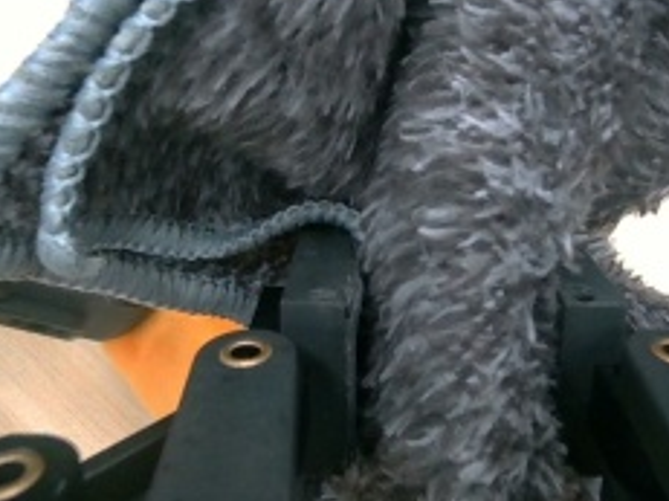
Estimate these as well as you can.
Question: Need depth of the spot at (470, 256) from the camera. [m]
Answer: 0.074 meters

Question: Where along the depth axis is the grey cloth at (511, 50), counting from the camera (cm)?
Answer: 7.5 centimeters

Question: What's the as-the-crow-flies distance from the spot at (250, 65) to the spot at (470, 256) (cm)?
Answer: 3.5 centimeters

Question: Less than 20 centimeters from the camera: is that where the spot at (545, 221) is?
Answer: yes

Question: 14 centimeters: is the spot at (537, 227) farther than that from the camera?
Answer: no

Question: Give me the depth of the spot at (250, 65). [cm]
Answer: 7.5 centimeters

